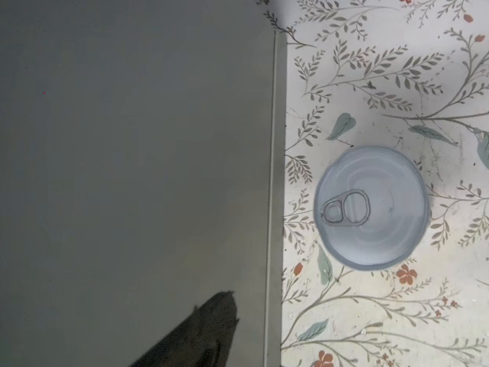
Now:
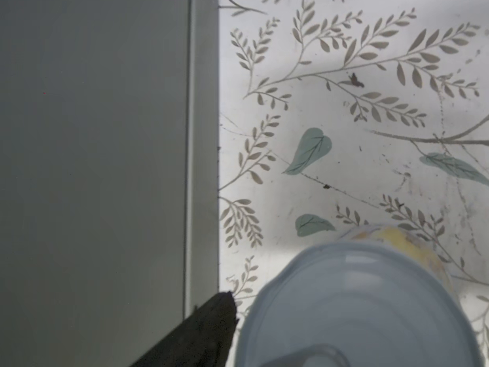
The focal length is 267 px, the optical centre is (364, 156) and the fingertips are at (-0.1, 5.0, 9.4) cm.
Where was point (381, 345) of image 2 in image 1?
[382, 187]
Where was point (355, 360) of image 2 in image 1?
[370, 193]
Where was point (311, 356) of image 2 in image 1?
[350, 194]
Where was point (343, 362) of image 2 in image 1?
[364, 195]
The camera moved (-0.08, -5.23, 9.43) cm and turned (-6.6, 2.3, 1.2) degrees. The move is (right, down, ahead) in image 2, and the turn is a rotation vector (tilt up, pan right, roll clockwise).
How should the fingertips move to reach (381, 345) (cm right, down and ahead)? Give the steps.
Match in image 1: (382, 187)
Lens distortion: small
Corrected for the turn = (382, 187) rotated by (6.6, -2.3, -1.2) degrees = (371, 156)
Disparity in y = 156 − 345 = -189 px
Pixels from centre = 156 − 156 = 0 px
Depth = (focal length × move down − pixels from centre × move ahead) / disparity = (267 × (-5.23) − 0 × 9.43) / (-189) = (-1396.41 − 0) / (-189) = -1396.41 / (-189) = 7.4 cm
Right of the camera ≈ 0.5 cm
Down from the camera ≈ 4.9 cm
Offset = (right, down, depth) − fingertips = (0.5, 4.9, 7.4) − (-0.1, 5.0, 9.4) = (0.6, -0.1, -2.0) cm
Between the fingers? yes
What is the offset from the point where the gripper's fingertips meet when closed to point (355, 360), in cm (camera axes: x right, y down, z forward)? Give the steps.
Match in image 1: (370, 193)
Lens distortion: small
Corrected for the turn = (370, 193) rotated by (6.6, -2.3, -1.2) degrees = (360, 162)
Disparity in y = 162 − 360 = -198 px
Pixels from centre = 162 − 156 = 6 px
Depth = (focal length × move down − pixels from centre × move ahead) / disparity = (267 × (-5.23) − 6 × 9.43) / (-198) = (-1396.41 − 56.58) / (-198) = -1452.99 / (-198) = 7.3 cm
Right of the camera ≈ -0.2 cm
Down from the camera ≈ 5.2 cm
Offset = (right, down, depth) − fingertips = (-0.2, 5.2, 7.3) − (-0.1, 5.0, 9.4) = (-0.1, 0.2, -2.1) cm
Between the fingers? yes
